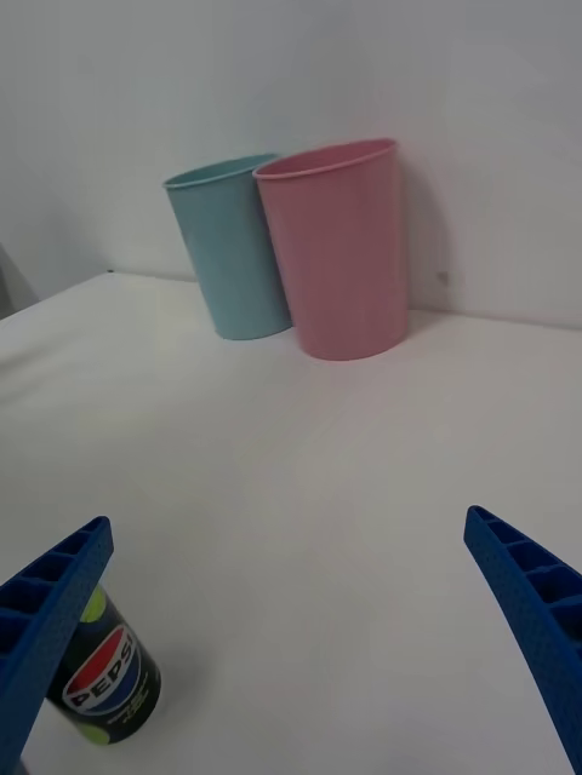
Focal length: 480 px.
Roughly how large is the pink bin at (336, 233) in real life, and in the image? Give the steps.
Physical span ≈ 26.6 cm
Edge pixels: (322, 148), (375, 353)
Span in the image = √((375 − 322)² + (353 − 148)²) = 212 px
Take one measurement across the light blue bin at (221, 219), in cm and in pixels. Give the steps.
Physical span ≈ 26.3 cm
Edge pixels: (218, 163), (248, 338)
Span in the image = √((248 − 218)² + (338 − 163)²) = 178 px
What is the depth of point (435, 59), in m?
0.486
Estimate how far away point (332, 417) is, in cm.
49.3
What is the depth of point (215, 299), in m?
0.672
